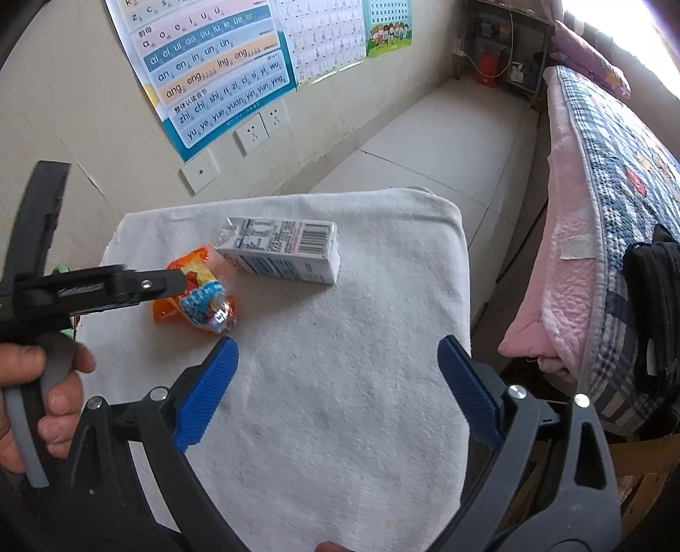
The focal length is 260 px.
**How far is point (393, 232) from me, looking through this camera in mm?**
268

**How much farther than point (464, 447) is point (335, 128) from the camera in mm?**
722

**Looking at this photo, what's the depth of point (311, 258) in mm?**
209

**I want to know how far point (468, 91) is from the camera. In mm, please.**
1311

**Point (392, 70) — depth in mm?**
924

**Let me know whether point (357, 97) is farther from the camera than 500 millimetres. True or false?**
True.

